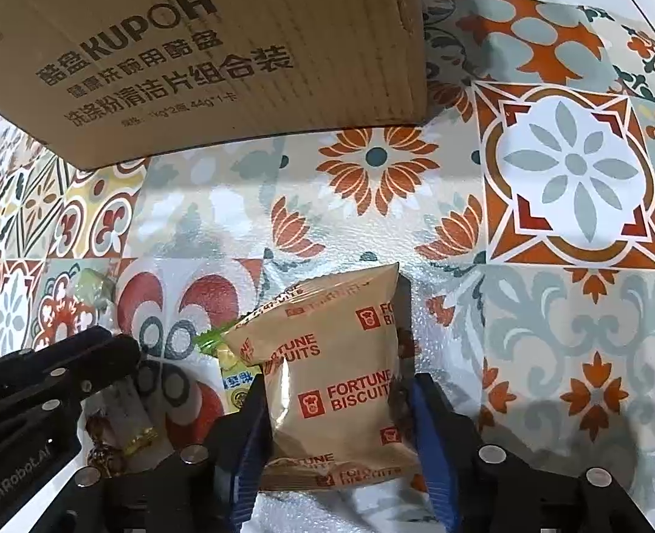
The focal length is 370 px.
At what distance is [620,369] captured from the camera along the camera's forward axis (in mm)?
105

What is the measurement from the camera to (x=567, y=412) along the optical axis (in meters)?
0.108

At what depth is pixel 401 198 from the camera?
15.2 cm

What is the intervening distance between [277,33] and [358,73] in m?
0.035

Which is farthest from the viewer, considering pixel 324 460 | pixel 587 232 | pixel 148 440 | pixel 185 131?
pixel 185 131

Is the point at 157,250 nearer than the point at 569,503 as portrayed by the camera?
No

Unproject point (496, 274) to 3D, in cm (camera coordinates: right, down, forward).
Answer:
(6.4, 0.3, 13.1)

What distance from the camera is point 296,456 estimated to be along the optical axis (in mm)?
101

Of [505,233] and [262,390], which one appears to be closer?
[262,390]

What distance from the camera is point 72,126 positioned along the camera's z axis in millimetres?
166

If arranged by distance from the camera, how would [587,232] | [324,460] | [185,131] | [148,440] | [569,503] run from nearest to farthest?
[569,503] < [324,460] < [587,232] < [148,440] < [185,131]

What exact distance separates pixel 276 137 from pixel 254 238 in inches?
2.16

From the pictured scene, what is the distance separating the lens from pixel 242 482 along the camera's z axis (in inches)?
2.90

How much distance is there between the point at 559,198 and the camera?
13.3cm

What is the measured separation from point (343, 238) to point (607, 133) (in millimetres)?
138

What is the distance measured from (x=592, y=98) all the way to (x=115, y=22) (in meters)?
0.216

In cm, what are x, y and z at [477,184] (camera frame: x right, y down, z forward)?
(6.2, -3.5, 14.4)

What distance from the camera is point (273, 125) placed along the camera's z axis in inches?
6.71

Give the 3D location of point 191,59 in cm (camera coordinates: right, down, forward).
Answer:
(-5.4, -8.1, 12.5)

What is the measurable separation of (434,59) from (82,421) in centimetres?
27.3

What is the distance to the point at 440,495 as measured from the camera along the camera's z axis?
0.237ft

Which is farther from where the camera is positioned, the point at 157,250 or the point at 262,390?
the point at 157,250

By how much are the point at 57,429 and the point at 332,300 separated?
0.320ft
